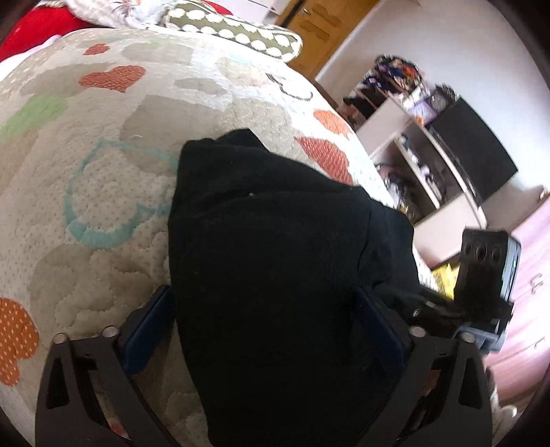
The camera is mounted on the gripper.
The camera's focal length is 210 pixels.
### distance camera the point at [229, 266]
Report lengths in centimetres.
about 9.9 centimetres

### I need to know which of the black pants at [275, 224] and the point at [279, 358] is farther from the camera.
the black pants at [275, 224]

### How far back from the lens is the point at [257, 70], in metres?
about 0.337 metres

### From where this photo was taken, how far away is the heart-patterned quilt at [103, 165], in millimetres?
about 113 millimetres

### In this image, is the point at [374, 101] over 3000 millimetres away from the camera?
no

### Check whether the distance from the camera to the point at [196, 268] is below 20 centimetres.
yes

